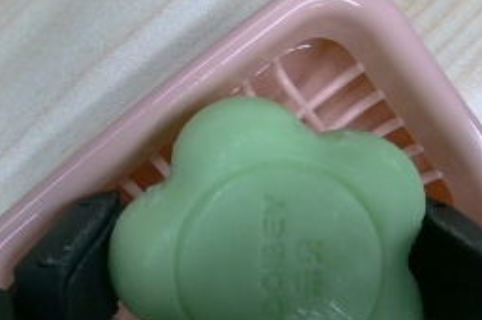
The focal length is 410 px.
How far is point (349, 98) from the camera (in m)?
0.11
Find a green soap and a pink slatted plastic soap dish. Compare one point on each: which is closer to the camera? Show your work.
Green soap: pixel (260, 247), depth: about 6.7 cm
Pink slatted plastic soap dish: pixel (326, 55), depth: about 11.3 cm
Comparison: 6.7 < 11.3
Closer: green soap
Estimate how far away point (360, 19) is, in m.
0.10
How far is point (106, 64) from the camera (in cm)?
12.1
